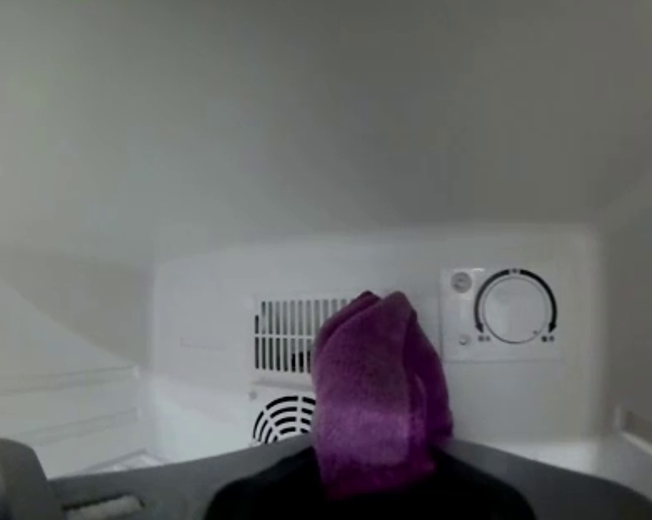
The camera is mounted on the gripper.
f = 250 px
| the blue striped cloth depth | no blue striped cloth visible |
| purple cloth (x, y) | [376, 362] |
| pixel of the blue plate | not in view |
| camera range to point [574, 307] | 3 inches |
| point [609, 310] z-depth | 3 inches |
